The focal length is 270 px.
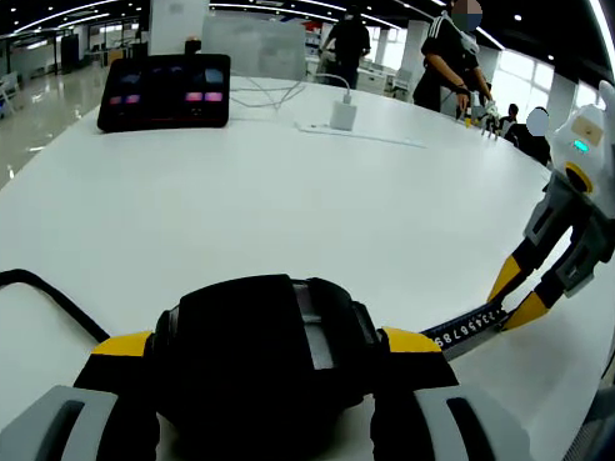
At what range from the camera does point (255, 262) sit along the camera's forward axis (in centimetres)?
19.8

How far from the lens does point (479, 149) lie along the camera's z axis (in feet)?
2.379

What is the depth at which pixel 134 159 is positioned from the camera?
274 millimetres

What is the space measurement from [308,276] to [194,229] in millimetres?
103

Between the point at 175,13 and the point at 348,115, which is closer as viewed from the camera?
the point at 348,115

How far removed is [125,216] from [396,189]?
32.2 cm

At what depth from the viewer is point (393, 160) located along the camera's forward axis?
0.423m

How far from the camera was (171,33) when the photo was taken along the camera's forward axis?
323.8cm

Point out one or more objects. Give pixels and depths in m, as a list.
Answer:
- tape measure case [263,364]: 0.063 m

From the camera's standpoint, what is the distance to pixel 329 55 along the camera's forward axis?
2.400 meters

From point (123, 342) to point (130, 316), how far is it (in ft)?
0.245

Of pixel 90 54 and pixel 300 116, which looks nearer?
pixel 300 116

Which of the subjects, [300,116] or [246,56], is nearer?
[300,116]

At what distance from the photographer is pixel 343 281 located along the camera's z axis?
0.661 ft

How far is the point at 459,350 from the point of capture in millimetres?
157

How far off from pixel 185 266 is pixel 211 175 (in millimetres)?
135

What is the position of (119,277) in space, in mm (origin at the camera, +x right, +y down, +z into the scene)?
(-133, 37, 153)

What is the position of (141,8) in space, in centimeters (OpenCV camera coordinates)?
(-299.4, -422.4, 288.4)
